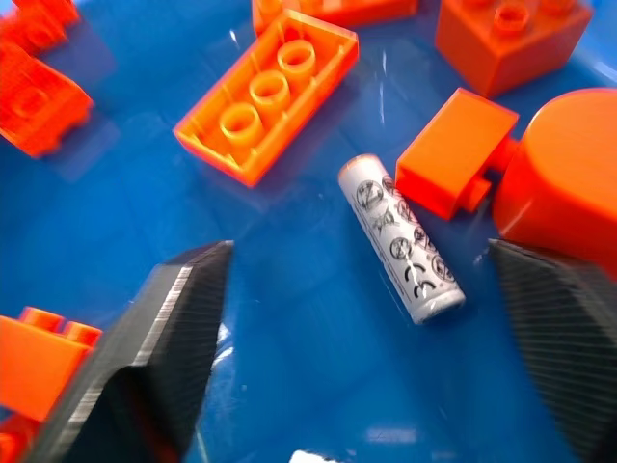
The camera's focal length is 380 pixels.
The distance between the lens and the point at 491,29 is 4.5 inches.
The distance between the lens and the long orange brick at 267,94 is 5.3 inches.
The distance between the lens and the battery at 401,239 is 3.8 inches.
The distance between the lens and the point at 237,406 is 4.0 inches.
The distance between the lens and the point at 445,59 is 5.3 inches.
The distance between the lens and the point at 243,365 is 4.1 inches.
